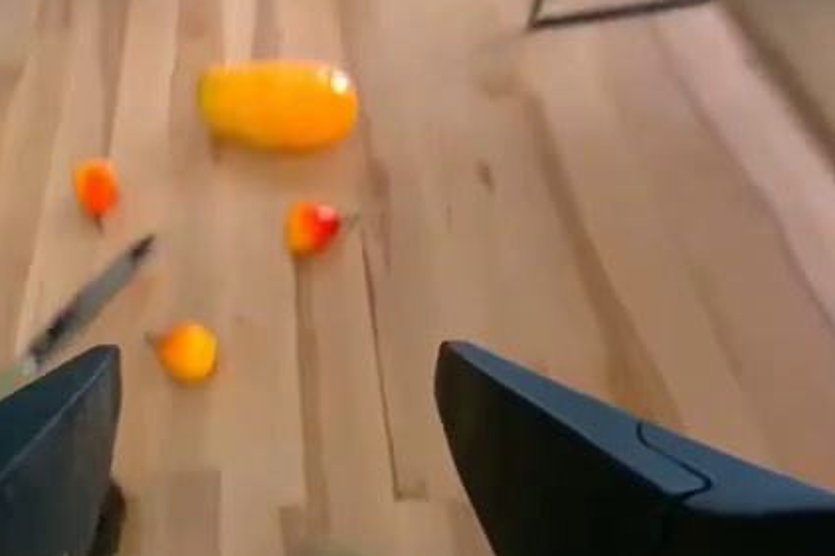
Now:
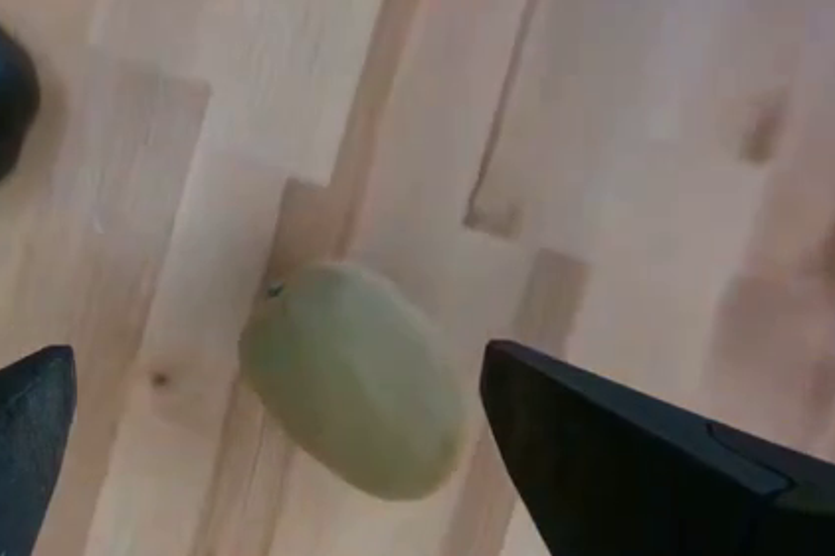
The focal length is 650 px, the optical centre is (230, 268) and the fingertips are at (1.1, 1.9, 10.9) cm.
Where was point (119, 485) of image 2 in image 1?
out of view
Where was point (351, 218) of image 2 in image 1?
[326, 516]
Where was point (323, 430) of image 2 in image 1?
out of view
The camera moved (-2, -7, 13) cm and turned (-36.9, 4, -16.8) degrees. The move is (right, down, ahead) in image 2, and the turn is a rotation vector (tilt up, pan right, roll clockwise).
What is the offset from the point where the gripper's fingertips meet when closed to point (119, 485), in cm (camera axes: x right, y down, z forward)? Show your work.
In image 1: out of view, so can't triangulate
Depth ≈ 20.7 cm
Right of the camera = (x - centre x) * depth / focal length = (119 - 230) * 20.7 / 650 = -3.5 cm
Down from the camera = (y - centre y) * depth / focal length = (485 - 268) * 20.7 / 650 = 6.9 cm
Offset = (right, down, depth) - fingertips = (-3.5, 6.9, 20.7) - (1.1, 1.9, 10.9) = (-4.6, 5.0, 9.8) cm
Between the fingers? no
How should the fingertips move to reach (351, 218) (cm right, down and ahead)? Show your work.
In image 1: (326, 516)
Lens distortion: small
Without the rotation = (326, 516) rotated by (36.9, -4, 16.8) degrees = (265, 97)
Disparity in y = 97 - 218 = -121 px
Pixels from centre = 97 - 268 = -171 px
Depth = (focal length * move down - pixels from centre * move ahead) / disparity = (650 * (-7) - (-171) * 13) / (-121) = (-4550 - (-2223)) / (-121) = -2327 / (-121) = 19.2 cm
Right of the camera = (x - centre x) * depth / focal length = (351 - 230) * 19.2 / 650 = 3.6 cm
Down from the camera = (y - centre y) * depth / focal length = (218 - 268) * 19.2 / 650 = -1.5 cm
Offset = (right, down, depth) - fingertips = (3.6, -1.5, 19.2) - (1.1, 1.9, 10.9) = (2.5, -3.4, 8.3) cm
Between the fingers? no
